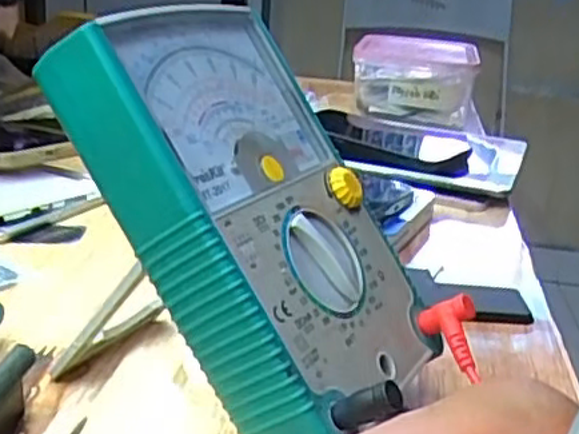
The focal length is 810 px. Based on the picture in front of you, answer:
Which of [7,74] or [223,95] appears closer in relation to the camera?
[223,95]

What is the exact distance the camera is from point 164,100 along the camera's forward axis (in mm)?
279

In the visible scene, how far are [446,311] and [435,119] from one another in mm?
554

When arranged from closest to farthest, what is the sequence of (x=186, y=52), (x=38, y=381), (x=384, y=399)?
(x=384, y=399)
(x=186, y=52)
(x=38, y=381)

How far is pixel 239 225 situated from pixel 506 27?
2146mm

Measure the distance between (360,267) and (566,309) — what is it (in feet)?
7.01

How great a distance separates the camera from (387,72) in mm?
848

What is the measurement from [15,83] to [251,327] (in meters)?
0.75

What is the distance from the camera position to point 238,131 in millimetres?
302

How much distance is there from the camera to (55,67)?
0.26 m

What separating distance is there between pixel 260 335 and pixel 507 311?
0.654 feet

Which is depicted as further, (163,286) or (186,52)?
(186,52)

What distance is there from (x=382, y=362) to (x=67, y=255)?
0.789 feet

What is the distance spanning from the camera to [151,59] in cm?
28.2

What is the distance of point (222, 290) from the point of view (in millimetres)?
259

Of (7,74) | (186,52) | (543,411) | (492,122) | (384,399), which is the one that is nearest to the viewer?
(543,411)

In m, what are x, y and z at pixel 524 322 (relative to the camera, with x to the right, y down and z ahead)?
(0.122, 0.055, 0.417)

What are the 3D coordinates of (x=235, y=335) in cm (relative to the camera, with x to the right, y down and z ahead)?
(-1.7, 3.8, 26.1)

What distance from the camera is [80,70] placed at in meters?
0.26

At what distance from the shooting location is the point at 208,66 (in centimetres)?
30.9

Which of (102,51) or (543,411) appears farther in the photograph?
(102,51)

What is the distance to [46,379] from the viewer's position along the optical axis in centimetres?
33.7

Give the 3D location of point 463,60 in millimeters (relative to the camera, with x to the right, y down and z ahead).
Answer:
(182, -163, 840)
